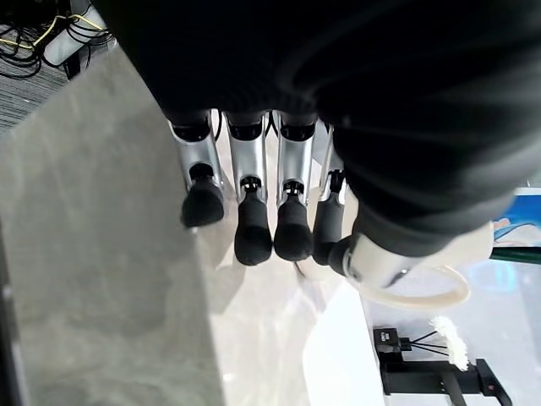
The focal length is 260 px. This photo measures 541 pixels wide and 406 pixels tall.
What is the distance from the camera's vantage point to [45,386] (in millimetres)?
131

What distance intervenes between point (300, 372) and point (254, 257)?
0.400 feet

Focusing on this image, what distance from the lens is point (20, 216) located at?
15.2 centimetres

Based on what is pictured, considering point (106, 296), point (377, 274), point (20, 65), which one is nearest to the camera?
point (377, 274)

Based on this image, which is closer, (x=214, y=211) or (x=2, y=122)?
(x=214, y=211)

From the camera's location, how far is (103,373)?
130mm

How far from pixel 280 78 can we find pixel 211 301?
108 mm

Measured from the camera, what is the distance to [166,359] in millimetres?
126

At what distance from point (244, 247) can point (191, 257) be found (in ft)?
0.11

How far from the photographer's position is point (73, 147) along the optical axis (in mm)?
156

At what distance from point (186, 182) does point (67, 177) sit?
0.271ft

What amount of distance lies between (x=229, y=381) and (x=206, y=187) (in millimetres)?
94

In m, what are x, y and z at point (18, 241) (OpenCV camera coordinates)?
(-0.147, 0.013, 0.149)

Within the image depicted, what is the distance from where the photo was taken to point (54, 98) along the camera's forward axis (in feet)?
0.56

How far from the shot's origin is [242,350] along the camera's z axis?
14.0 centimetres

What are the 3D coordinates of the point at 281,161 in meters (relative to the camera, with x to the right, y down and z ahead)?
(0.002, -0.027, 0.125)

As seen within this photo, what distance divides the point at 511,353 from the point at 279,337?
1.846 feet

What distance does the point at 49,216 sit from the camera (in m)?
0.15

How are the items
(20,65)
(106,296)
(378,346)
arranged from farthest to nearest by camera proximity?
1. (20,65)
2. (378,346)
3. (106,296)

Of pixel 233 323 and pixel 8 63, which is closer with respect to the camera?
pixel 233 323

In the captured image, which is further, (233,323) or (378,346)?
(378,346)

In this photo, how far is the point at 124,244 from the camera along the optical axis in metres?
0.14

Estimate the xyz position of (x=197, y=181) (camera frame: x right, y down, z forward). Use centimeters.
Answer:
(-3.6, -1.7, 11.9)
